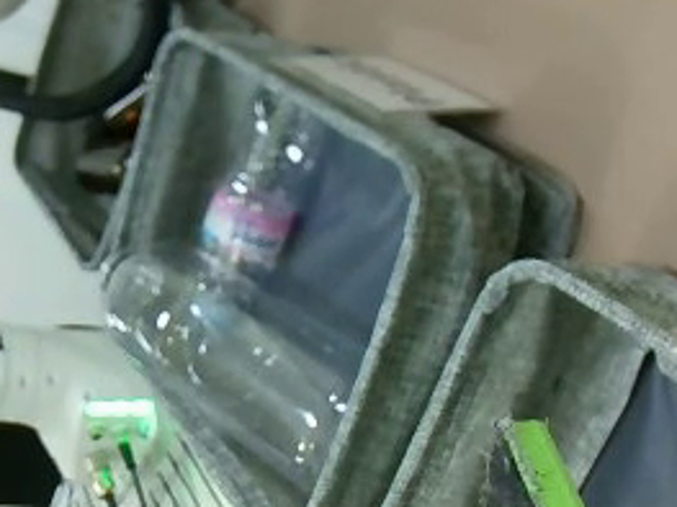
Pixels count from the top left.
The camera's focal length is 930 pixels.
- the Can basket at pixel (593, 377) ↔ pixel (433, 500) distance: 9 centimeters
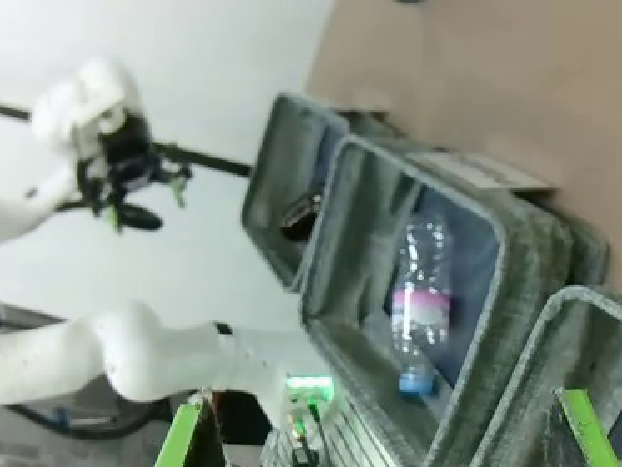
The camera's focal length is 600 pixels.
- pixel (444, 357) ↔ pixel (215, 92) distance: 108 centimeters
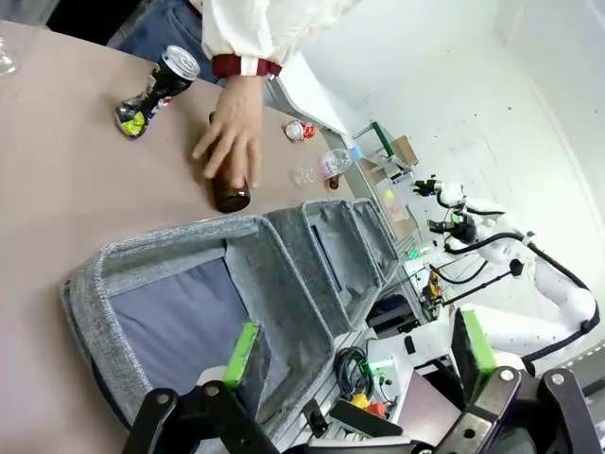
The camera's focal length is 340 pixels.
- the black can at pixel (156, 90) ↔ pixel (295, 165) distance: 53 centimeters
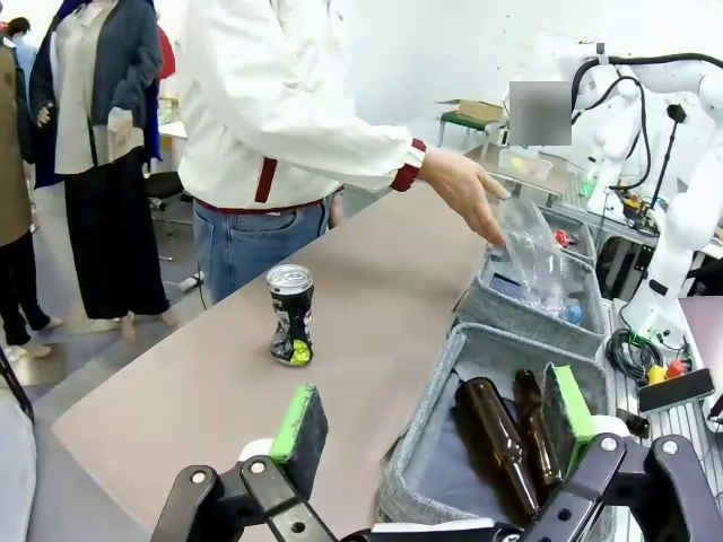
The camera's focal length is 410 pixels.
- the black can at pixel (292, 314) ↔ pixel (417, 388) distance: 20 centimeters
